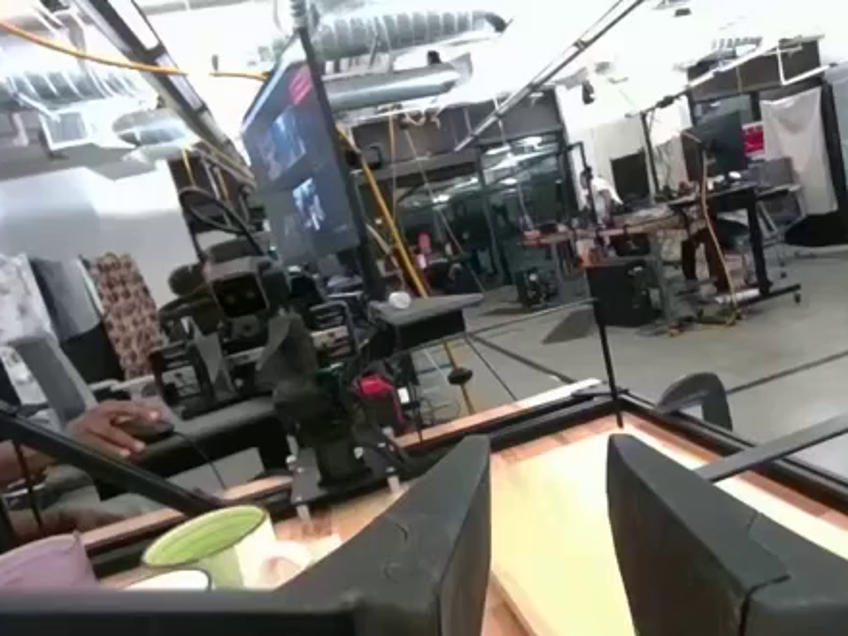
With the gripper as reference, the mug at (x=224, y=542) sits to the left.
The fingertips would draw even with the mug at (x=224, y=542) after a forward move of 11.1 in.
